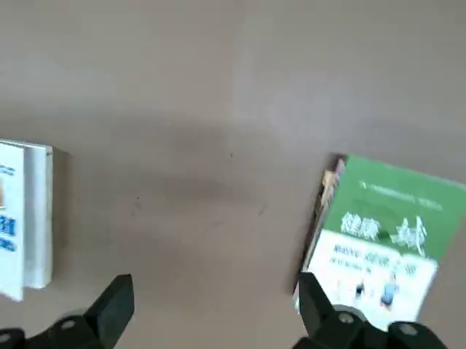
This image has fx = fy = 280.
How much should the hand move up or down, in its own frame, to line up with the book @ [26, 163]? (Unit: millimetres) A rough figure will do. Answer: up: 41
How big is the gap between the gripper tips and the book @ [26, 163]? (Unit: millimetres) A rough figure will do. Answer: 416
